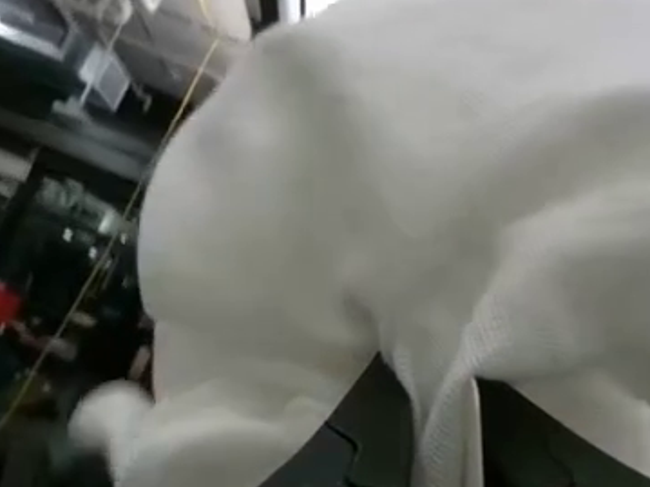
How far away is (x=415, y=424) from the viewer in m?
0.08

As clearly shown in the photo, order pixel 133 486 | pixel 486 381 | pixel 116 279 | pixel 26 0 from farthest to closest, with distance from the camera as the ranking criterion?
pixel 116 279
pixel 26 0
pixel 133 486
pixel 486 381

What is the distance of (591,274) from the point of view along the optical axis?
0.295 feet

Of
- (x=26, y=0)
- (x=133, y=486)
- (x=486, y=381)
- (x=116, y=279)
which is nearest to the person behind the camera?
(x=486, y=381)

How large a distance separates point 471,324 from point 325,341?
33mm

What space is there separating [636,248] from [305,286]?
0.197 feet

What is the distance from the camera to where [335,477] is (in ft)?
0.20

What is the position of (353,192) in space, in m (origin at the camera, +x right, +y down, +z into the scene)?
(0.006, -0.009, 0.113)

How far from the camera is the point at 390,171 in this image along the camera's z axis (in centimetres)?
10.7

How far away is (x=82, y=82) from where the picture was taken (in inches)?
168.60

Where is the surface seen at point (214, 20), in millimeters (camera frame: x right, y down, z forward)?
(-628, -1285, 3534)

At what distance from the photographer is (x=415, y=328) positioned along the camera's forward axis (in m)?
0.10

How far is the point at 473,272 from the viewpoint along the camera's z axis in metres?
0.10

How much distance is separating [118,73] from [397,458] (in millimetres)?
4953

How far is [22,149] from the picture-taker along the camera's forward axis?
4.70 meters

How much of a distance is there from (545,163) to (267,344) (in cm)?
6.4

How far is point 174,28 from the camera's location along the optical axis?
373.5 cm

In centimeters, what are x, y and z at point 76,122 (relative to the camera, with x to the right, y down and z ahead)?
(-189.9, -92.7, 474.6)

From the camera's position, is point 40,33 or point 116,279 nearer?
point 40,33

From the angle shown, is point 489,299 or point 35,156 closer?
point 489,299

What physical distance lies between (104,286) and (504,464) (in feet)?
15.68

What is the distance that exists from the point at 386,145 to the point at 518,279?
36 mm

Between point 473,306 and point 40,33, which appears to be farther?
point 40,33
